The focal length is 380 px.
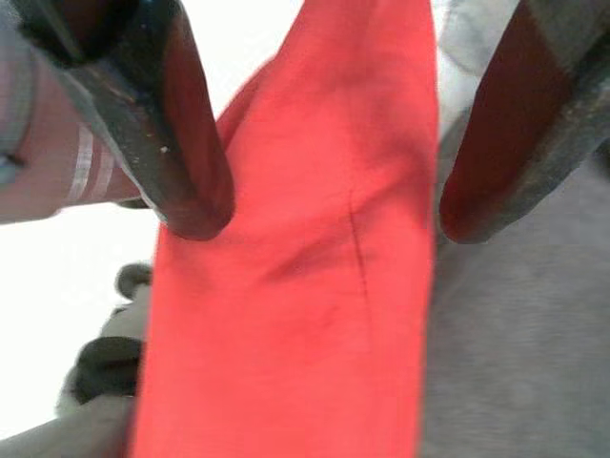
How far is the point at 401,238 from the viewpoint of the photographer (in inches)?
3.91

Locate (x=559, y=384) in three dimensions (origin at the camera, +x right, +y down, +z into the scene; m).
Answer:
(0.218, 0.129, 0.318)

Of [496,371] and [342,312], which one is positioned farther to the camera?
[496,371]

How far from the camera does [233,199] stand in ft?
0.32

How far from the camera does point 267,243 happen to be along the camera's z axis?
104 mm

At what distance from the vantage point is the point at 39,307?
615 mm

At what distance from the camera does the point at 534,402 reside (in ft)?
1.05

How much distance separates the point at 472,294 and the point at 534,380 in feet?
0.28

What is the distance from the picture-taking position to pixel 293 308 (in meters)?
0.10

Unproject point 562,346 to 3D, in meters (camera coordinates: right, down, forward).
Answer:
(0.221, 0.097, 0.319)

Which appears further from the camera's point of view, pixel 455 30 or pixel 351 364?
pixel 455 30

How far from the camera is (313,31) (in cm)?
11.0

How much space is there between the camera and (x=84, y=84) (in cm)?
5.0

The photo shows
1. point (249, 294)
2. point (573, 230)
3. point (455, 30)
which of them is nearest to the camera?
point (249, 294)

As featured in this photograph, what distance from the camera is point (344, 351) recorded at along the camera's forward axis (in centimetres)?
10.0

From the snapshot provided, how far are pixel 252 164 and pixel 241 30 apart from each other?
611mm

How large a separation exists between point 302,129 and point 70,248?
2.098 feet

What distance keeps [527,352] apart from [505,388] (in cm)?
3.7

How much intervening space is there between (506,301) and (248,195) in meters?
0.31

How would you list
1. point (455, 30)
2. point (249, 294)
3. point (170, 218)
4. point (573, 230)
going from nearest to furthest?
point (170, 218)
point (249, 294)
point (573, 230)
point (455, 30)

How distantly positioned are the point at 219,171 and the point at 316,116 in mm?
34

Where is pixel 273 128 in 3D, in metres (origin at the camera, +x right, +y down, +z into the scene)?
(-0.010, -0.030, 0.108)

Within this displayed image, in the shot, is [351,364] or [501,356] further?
[501,356]
